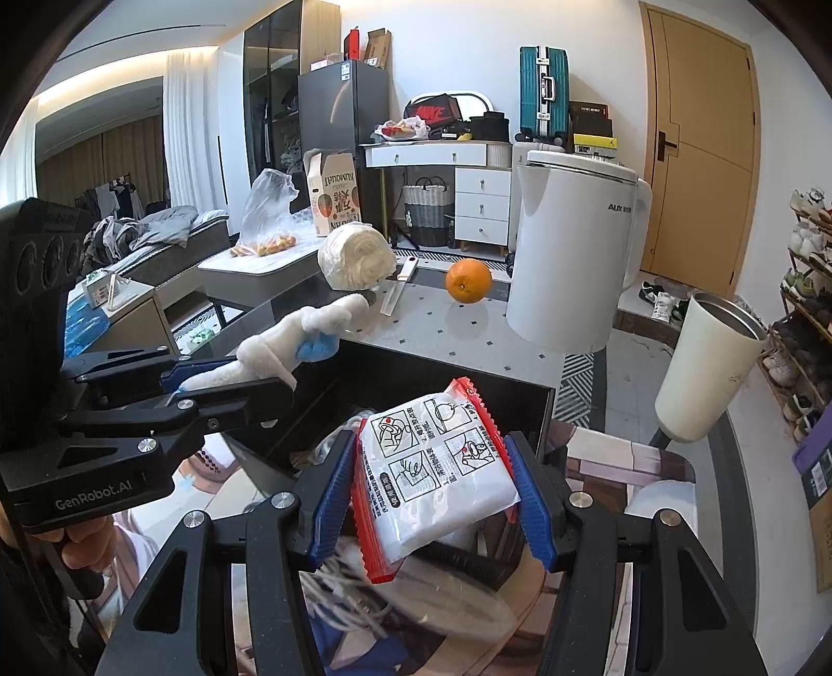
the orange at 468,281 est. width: 6.6 cm
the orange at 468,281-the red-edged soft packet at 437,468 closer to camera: the red-edged soft packet
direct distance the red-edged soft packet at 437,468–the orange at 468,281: 35.2 cm
